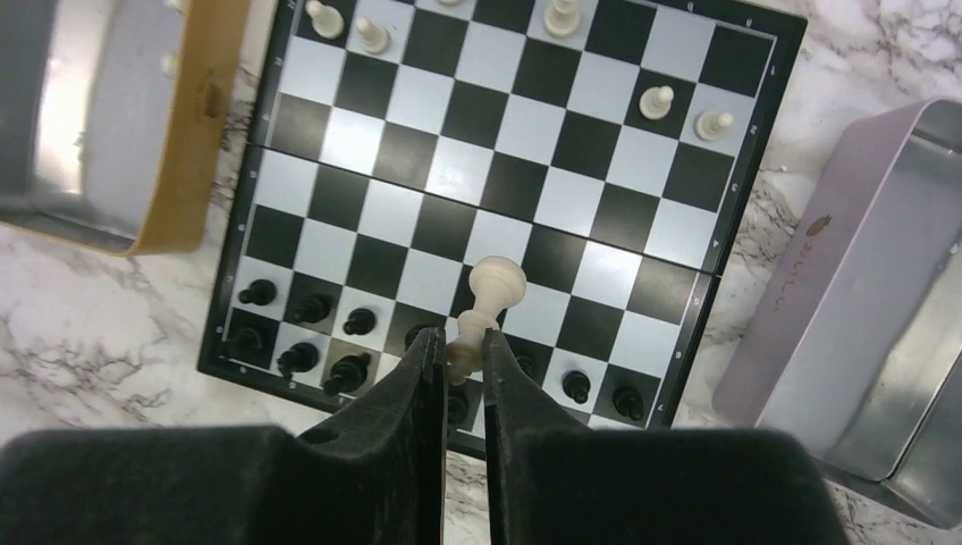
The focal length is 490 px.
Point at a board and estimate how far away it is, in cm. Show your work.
Pixel: (458, 148)
Opposite edges: (238, 188), (738, 218)
Size in pixels = √((738 − 238)² + (218 − 188)²) = 501 px
Actual size ≈ 28.4 cm
Depth = focal length × actual size / size in pixels = 490 × 28.4 / 501 = 27.8 cm
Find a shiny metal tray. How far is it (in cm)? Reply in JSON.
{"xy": [111, 124], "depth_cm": 30.1}
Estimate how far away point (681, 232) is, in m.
0.271
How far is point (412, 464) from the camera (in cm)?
7.6
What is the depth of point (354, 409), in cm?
8.7
